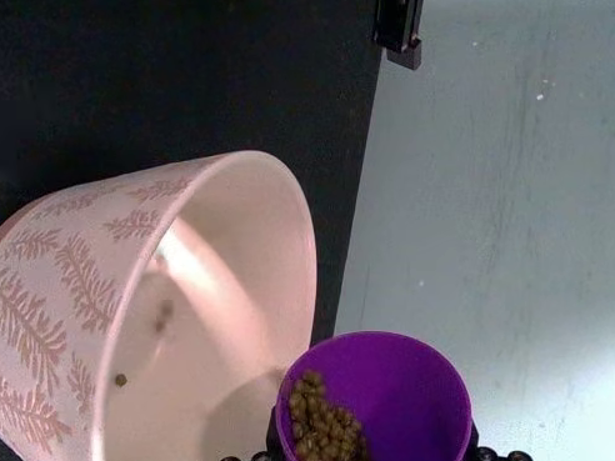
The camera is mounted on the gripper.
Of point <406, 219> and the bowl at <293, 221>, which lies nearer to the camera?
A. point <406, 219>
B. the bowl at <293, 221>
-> B
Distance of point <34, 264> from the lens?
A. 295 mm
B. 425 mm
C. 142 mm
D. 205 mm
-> C
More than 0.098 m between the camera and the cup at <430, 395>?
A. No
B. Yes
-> B
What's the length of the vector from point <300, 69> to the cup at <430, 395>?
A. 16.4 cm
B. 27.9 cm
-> B
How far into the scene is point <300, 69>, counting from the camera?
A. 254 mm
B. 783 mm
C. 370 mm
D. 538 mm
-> C
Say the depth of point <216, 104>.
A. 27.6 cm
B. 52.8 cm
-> A
